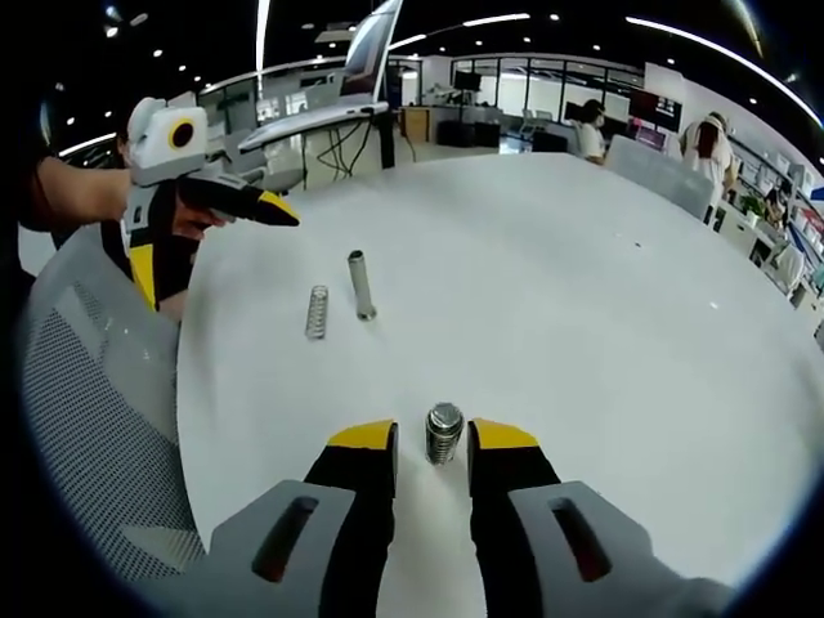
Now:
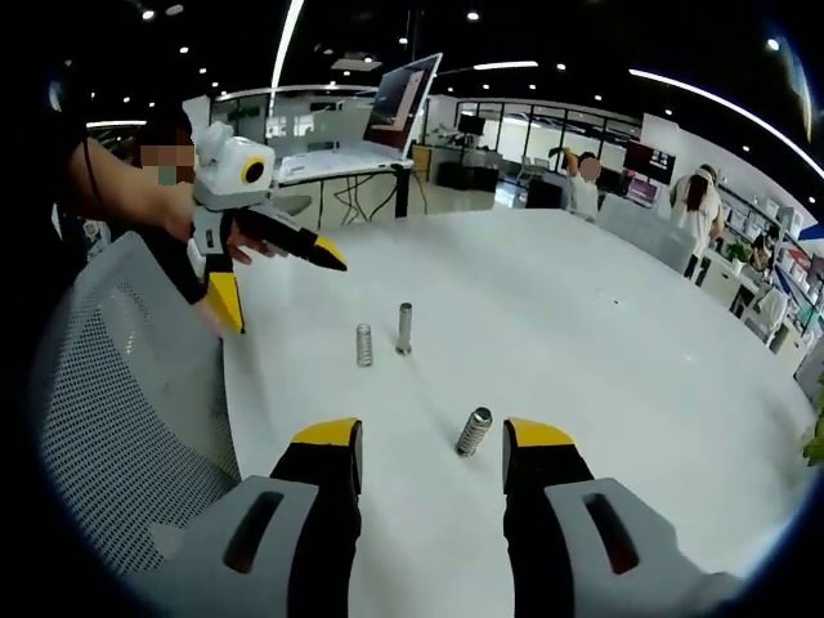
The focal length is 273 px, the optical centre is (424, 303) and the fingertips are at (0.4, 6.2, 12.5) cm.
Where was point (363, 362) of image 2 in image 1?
[313, 334]
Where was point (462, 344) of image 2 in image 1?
[444, 299]
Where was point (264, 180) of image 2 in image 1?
[197, 143]
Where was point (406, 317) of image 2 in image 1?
[359, 270]
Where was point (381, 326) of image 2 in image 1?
[344, 287]
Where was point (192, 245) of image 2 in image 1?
[122, 225]
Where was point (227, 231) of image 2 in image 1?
[169, 206]
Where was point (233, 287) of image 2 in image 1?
[150, 258]
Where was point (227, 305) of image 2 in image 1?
[140, 279]
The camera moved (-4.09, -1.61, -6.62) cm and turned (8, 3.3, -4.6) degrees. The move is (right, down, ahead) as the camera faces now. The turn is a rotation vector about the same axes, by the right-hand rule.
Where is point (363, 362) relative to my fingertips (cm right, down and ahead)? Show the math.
In image 1: (313, 334)
Lens distortion: small
With the camera's turn undone = (313, 334) rotated by (-8, -3.3, 4.6) degrees = (287, 365)
Disparity in x = 287 - 363 = -76 px
Pixels from centre = 287 - 424 = -137 px
Depth = (focal length × move right - pixels from centre × move ahead) / disparity = (273 × (-4.09) - (-137) × (-6.62)) / (-76) = (-1116.57 - 906.94) / (-76) = -2023.51 / (-76) = 26.6 cm
Right of the camera ≈ -6.1 cm
Down from the camera ≈ 6.0 cm
From the fingertips = (right, down, depth) - fingertips = (-6.1, 6.0, 26.6) - (0.4, 6.2, 12.5) = (-6.5, -0.2, 14.1) cm
Between the fingers? no
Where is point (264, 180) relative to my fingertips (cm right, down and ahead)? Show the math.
In image 1: (197, 143)
Lens distortion: too large to triangulate
Depth ≈ 21.4 cm
Right of the camera ≈ -15.6 cm
Down from the camera ≈ -12.0 cm
From the fingertips = (right, down, depth) - fingertips = (-15.6, -12.0, 21.4) - (0.4, 6.2, 12.5) = (-16.0, -18.2, 8.9) cm
Between the fingers? no
